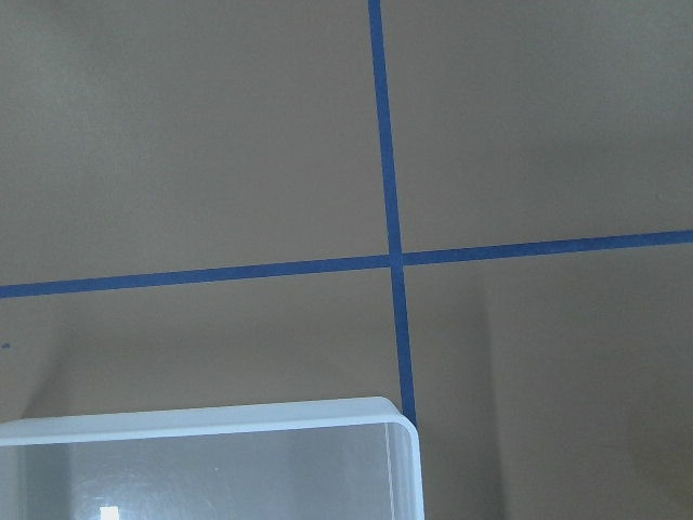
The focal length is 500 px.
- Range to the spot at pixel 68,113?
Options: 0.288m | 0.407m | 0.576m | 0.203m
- 0.407m
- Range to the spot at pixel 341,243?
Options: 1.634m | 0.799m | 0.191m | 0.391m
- 0.391m
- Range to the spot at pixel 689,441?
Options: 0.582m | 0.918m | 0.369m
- 0.369m
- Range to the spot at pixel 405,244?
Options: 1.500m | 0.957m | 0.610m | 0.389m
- 0.389m
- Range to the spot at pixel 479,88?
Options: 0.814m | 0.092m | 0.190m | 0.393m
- 0.393m
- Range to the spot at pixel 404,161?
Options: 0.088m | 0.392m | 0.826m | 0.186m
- 0.392m
